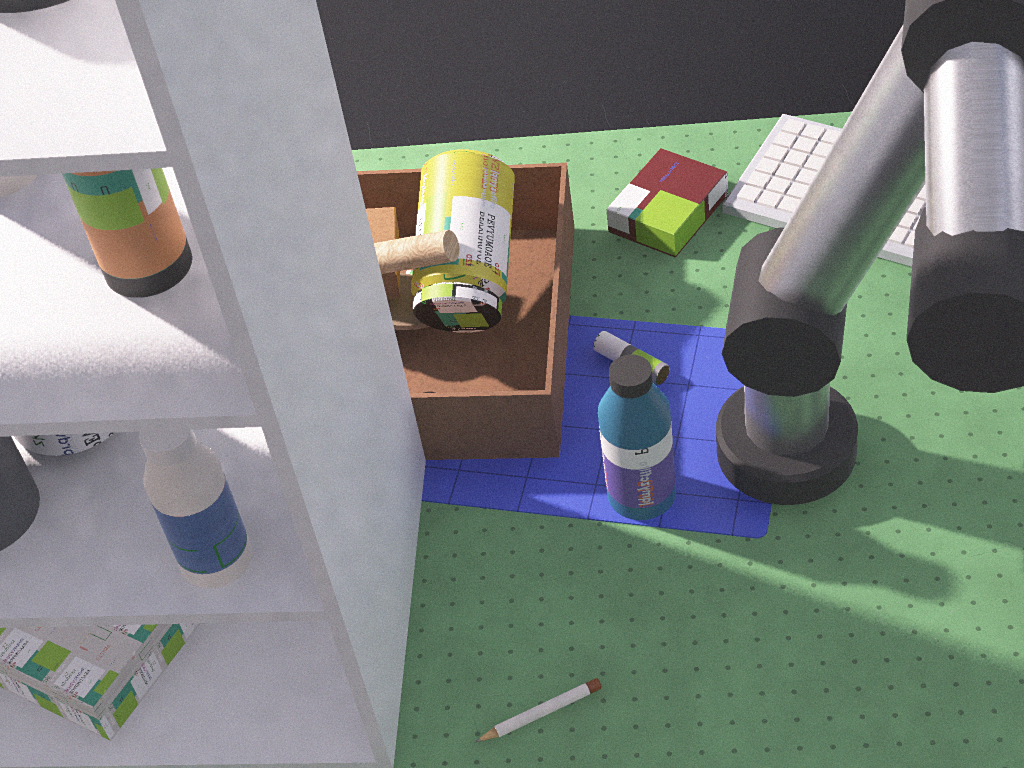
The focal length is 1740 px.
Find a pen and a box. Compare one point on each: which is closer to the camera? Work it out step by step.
Pen: at (542, 710), depth ≈ 120.1 cm
Box: at (667, 202), depth ≈ 149.6 cm
Compare the depths: 120.1 < 149.6
Closer: pen
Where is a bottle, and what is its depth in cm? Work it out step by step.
Position in the image: (195, 508)
Opposite edges: (158, 518), (229, 489)
Size in pixels = √((229 - 158)² + (518 - 489)²) = 77 px
Physical size ≈ 4.5 cm
Distance = focal length · physical size / size in pixels = 1740 · 4.5 / 77 = 101.7 cm
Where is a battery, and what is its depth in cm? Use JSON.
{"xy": [621, 347], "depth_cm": 140.2}
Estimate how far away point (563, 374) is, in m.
1.40
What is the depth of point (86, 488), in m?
1.14
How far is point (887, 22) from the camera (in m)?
2.90
